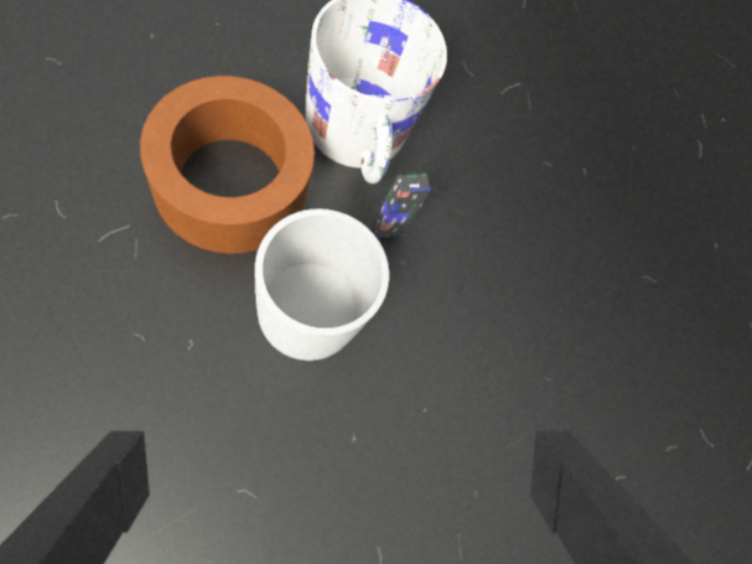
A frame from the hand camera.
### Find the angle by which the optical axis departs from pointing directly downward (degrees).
~24 deg

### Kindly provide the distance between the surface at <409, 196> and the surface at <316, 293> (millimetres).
~93 mm

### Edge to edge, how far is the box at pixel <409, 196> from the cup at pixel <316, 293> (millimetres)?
~40 mm

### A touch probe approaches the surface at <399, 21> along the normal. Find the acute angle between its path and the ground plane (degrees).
~2 deg

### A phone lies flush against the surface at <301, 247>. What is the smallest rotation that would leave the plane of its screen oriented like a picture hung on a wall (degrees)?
~2 deg

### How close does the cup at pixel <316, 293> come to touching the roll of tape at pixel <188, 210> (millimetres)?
~19 mm

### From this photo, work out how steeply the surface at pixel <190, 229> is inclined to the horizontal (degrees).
~90 deg

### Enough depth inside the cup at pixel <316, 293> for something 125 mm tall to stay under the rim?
No

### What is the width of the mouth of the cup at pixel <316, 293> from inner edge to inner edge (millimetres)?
~70 mm

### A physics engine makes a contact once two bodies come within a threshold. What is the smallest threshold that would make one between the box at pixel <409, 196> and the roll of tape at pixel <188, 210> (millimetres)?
~55 mm

